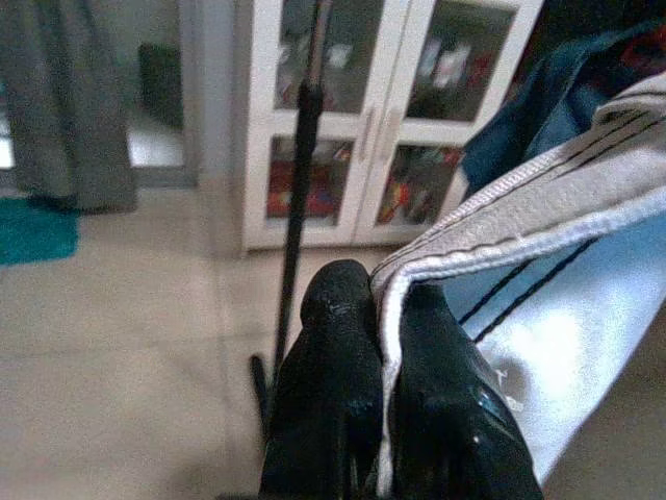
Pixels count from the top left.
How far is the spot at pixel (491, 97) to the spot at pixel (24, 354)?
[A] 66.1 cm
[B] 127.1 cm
[B] 127.1 cm
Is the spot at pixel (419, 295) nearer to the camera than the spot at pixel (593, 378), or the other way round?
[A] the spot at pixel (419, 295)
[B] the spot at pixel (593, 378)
[A] the spot at pixel (419, 295)
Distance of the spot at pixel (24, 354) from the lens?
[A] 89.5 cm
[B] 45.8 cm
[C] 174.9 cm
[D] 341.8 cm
[A] 89.5 cm
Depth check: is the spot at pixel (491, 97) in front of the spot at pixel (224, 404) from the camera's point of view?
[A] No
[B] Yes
[A] No
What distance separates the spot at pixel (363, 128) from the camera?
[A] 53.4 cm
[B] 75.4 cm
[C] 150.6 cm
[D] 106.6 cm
[D] 106.6 cm
